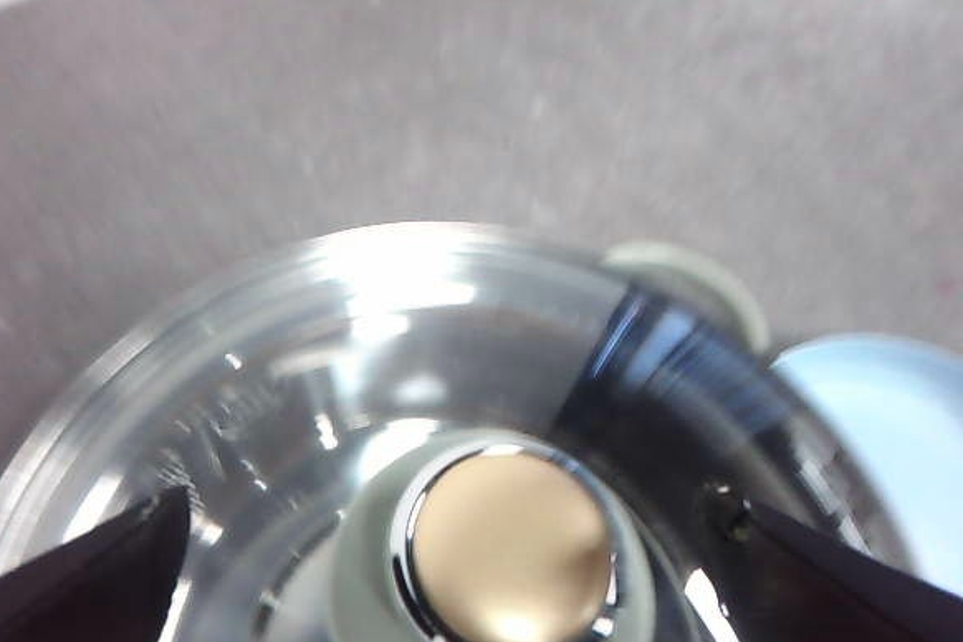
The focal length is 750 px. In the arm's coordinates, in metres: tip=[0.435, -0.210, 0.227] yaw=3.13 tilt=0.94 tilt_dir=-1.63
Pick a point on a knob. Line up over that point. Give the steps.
Knob: pixel (508, 561)
Spot straight below the gripper: (440, 536)
Gap right in the image ~ 0.013 m
Gap up in the image ~ -0.005 m
Image right, in the arm's axes = (cos(yaw), sin(yaw)) = (cos(3.13), sin(3.13)) = (-1.000, 0.012)
Image up, in the arm's axes = (-sin(yaw), cos(yaw)) = (-0.012, -1.000)
Move = gap right * image right + gap up * image up = 0.013 * (-1.000, 0.012) + (-0.005) * (-0.012, -1.000) = (-0.013, 0.005) m
New position = tip + move = (0.435, -0.210) + (-0.013, 0.005) = (0.422, -0.205) m
Length of the move = sqrt((-0.013)**2 + 0.005**2) = 0.014 m
Lined up before the move (within 0.02 m)? 0.014 < 0.02, so yes
